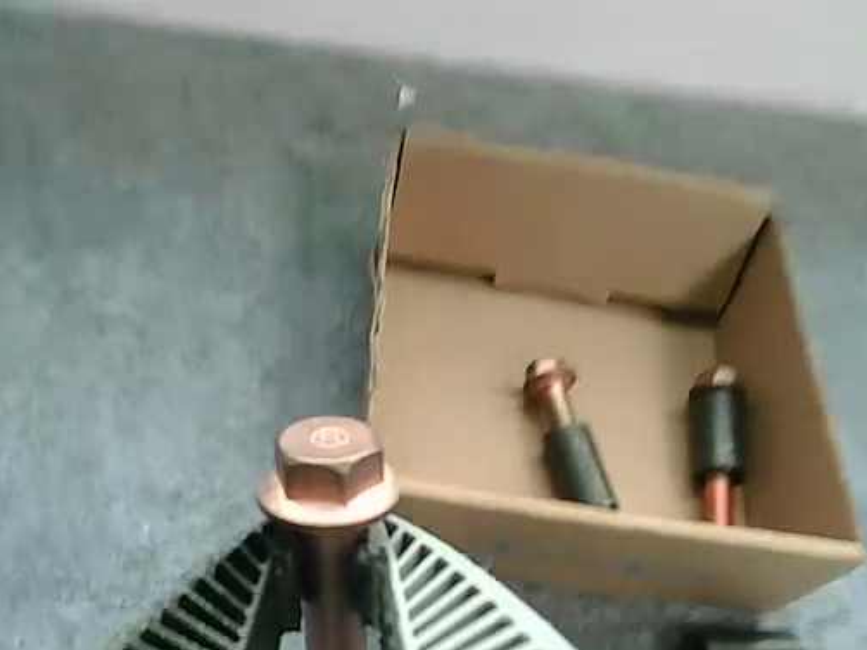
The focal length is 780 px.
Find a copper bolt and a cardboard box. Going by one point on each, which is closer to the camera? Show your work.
Copper bolt: at (329, 488), depth ≈ 10.7 cm
Cardboard box: at (631, 272), depth ≈ 32.6 cm
Comparison: 10.7 < 32.6
Closer: copper bolt
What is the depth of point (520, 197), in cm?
30.9
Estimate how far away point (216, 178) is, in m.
0.35
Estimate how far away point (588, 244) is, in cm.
31.9
